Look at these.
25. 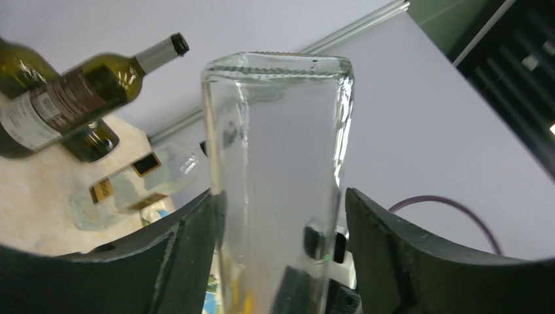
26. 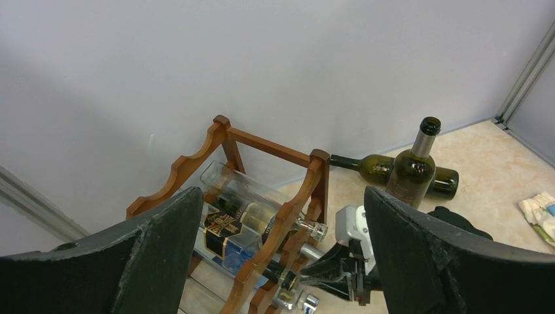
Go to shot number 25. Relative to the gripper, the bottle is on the left.
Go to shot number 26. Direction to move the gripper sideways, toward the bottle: right.
